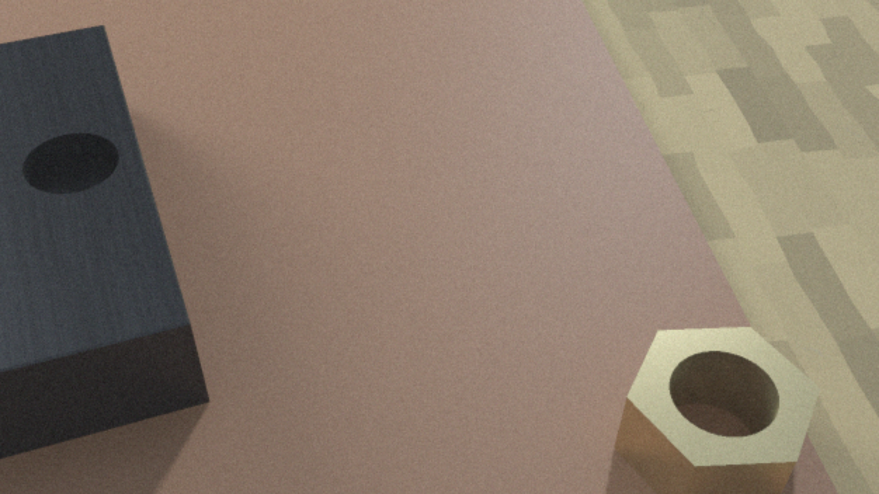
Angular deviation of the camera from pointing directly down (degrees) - 46 degrees
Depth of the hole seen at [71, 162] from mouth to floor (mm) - 8mm
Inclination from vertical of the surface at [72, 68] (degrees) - 90 degrees
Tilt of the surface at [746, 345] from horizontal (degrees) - 0 degrees
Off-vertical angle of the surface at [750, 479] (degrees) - 0 degrees
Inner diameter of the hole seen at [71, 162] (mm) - 24mm
